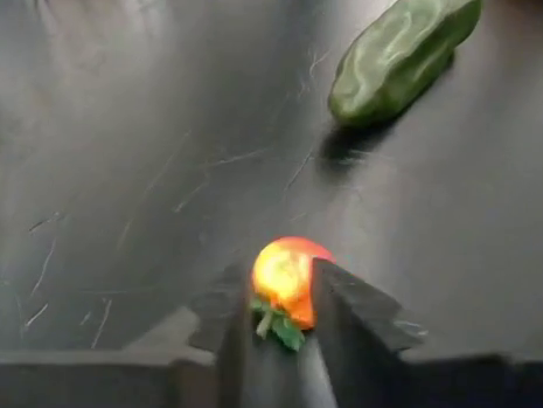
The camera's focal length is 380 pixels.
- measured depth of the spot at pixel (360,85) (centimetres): 17
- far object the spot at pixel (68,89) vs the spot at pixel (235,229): spot at pixel (68,89)
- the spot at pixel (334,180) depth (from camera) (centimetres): 18
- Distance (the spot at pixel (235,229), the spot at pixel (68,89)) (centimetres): 14
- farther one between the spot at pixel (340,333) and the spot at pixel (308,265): spot at pixel (308,265)
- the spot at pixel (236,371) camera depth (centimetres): 8
